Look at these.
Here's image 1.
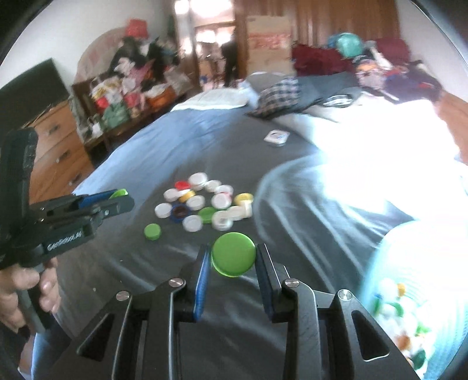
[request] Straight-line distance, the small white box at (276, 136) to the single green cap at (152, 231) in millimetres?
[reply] 467 millimetres
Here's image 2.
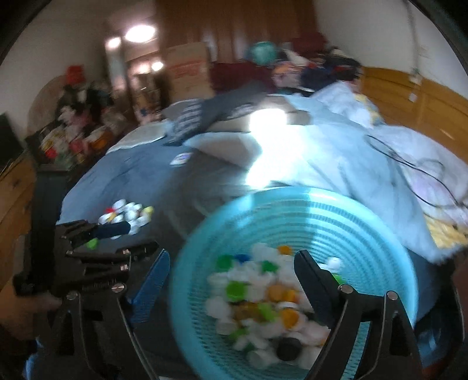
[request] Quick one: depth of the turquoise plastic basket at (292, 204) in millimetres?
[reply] 332 millimetres
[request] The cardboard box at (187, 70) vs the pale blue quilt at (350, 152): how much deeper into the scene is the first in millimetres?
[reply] 924 millimetres
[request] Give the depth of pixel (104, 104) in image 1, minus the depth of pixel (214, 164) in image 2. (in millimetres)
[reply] 342 millimetres
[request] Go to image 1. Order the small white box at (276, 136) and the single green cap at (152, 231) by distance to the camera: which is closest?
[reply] the single green cap
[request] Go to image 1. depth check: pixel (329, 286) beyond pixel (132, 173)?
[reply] nope
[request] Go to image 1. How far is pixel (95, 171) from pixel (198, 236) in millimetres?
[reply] 485 millimetres
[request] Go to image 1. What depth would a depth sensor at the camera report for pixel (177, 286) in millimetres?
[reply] 72 millimetres
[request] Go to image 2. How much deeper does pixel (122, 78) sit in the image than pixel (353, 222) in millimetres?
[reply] 1469 millimetres
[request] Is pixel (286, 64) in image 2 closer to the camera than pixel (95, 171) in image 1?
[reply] nope
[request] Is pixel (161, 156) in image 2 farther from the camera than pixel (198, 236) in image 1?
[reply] yep
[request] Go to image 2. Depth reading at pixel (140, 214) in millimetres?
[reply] 455 millimetres
